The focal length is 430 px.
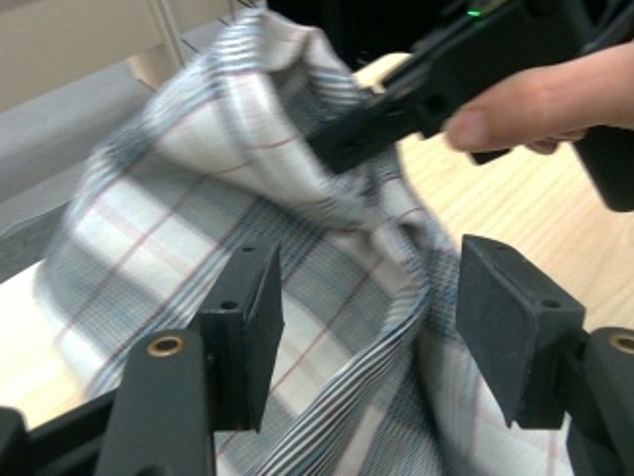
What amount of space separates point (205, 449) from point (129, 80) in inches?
90.77

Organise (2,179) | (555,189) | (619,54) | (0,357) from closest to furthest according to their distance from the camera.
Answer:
1. (619,54)
2. (0,357)
3. (555,189)
4. (2,179)

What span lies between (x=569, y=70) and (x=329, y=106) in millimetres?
101

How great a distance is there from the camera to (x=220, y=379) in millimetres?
75

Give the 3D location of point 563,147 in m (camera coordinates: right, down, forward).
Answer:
(0.233, -0.085, 0.394)

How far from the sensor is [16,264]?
134.8 cm

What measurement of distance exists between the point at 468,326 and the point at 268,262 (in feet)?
0.156

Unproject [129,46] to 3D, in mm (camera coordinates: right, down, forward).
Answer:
(-611, -627, 1428)

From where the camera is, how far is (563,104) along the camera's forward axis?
0.128 meters

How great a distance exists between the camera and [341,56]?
1.502 meters

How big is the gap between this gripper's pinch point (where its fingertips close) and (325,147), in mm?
84

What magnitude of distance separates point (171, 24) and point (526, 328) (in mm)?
1679

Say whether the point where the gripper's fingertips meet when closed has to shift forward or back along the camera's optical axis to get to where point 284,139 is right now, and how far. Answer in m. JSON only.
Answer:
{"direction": "forward", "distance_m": 0.068}

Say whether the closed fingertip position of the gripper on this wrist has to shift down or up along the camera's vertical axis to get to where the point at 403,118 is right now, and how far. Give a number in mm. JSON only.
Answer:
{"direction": "up", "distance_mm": 52}

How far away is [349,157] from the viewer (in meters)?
0.182

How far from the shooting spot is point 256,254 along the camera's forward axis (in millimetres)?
95

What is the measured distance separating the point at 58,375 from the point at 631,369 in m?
0.342

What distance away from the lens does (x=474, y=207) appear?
0.360m

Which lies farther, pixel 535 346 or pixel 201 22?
pixel 201 22

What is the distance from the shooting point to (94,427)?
64 millimetres

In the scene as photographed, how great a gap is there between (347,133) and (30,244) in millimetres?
1532

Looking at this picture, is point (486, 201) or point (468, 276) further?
point (486, 201)

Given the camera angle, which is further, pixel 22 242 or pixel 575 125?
pixel 22 242

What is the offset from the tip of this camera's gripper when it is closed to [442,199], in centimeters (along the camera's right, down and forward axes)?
(9.6, -4.1, 25.8)

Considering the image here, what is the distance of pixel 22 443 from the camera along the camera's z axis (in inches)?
2.18

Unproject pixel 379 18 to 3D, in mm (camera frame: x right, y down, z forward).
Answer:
(204, -712, 1385)

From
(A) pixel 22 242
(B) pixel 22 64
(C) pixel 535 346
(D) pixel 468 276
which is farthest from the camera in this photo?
(A) pixel 22 242
